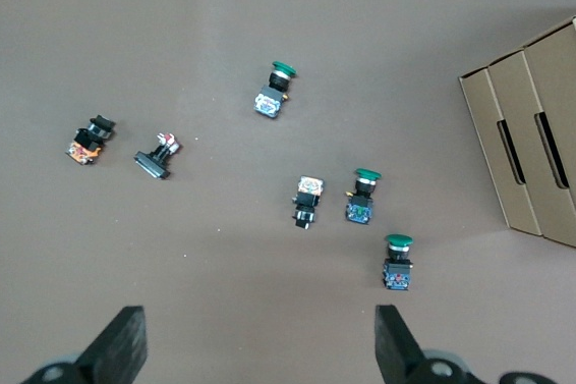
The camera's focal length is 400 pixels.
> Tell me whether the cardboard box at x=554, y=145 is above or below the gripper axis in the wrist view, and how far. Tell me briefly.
About 6.4 centimetres up.
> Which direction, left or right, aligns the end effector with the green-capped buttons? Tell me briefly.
From what I can see, right.
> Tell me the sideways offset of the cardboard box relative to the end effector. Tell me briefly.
Something like 30.2 centimetres right.
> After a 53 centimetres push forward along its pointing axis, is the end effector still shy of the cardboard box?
Nope
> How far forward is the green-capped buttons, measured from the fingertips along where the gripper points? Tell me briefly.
Something like 41.5 centimetres.
